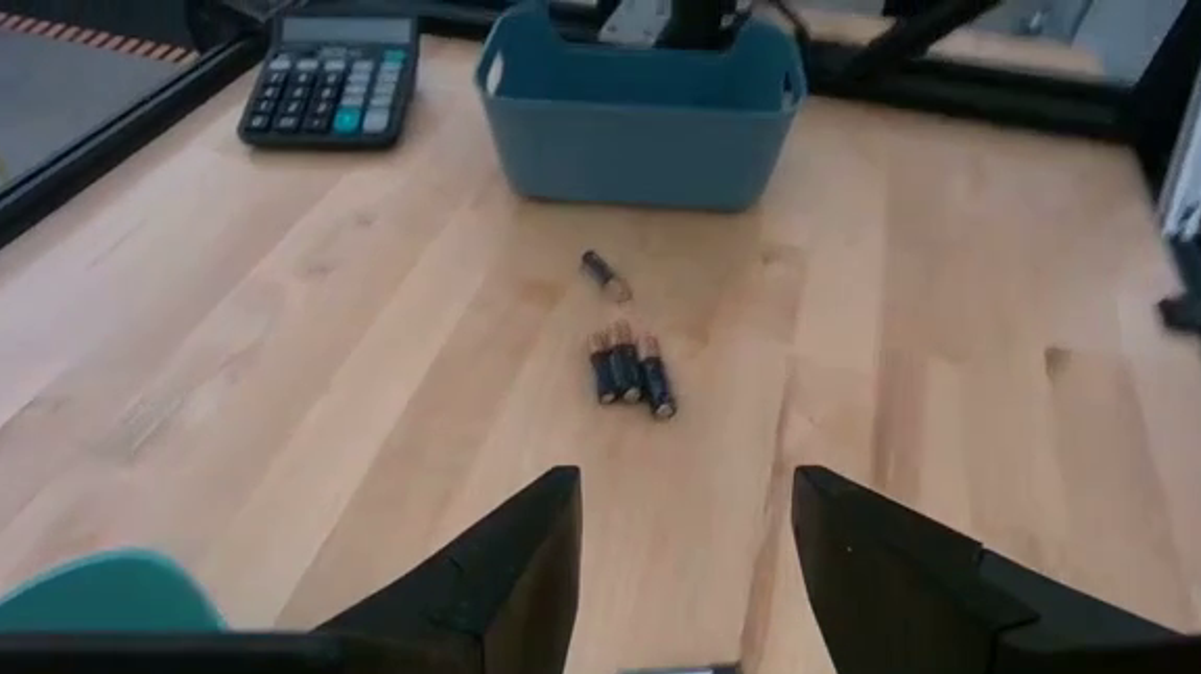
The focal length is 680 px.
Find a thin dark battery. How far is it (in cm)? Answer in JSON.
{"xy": [656, 387], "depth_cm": 35.0}
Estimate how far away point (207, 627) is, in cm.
22.2
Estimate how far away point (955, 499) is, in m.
0.324
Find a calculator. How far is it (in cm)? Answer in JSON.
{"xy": [333, 92], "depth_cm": 51.2}
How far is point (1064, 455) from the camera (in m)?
0.342
